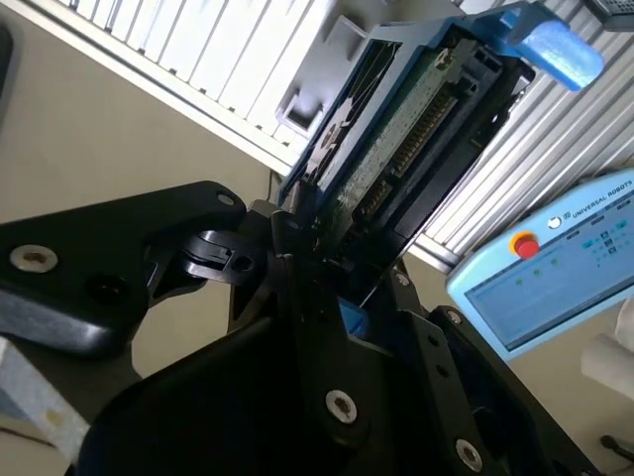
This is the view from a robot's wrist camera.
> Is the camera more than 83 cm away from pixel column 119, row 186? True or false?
True
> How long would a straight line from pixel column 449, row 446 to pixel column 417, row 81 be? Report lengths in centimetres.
10.0 cm
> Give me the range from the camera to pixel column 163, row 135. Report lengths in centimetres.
132.0 cm
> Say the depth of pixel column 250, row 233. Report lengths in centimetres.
11.8 cm
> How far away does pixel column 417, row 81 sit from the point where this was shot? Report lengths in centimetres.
12.1 cm
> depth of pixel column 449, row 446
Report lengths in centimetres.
6.8 cm
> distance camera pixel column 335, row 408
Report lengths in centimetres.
6.7 cm
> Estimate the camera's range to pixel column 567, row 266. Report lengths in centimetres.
56.7 cm
